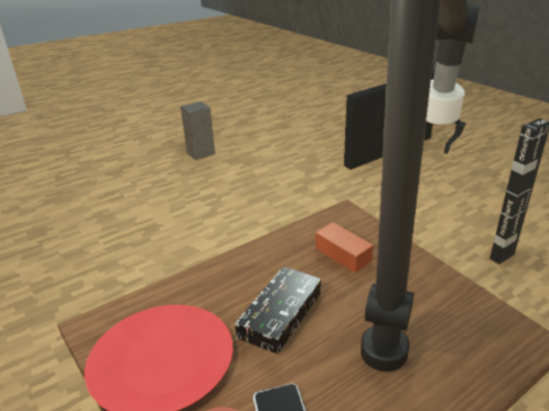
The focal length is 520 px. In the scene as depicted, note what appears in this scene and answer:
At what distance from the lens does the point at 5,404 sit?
163.6 centimetres

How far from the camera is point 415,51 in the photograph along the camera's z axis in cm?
52.3

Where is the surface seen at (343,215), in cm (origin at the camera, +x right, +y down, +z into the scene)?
(17.1, 2.5, 127.4)

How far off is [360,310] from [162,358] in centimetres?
36.9

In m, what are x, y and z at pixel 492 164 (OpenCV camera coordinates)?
(1.193, -0.223, 2.741)

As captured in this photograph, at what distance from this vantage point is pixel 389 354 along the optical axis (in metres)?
0.864

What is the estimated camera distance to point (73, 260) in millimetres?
2192

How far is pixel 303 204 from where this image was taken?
8.125 ft

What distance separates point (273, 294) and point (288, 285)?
3.7cm

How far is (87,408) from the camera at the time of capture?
5.268 ft

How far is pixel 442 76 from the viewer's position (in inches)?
36.83

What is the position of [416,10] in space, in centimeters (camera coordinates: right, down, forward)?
(13.9, -19.0, 49.5)

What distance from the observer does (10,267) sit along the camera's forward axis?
2.174 meters

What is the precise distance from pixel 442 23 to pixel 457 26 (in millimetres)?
29

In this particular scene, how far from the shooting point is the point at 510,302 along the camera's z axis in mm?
1866

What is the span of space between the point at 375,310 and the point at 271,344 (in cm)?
20.5
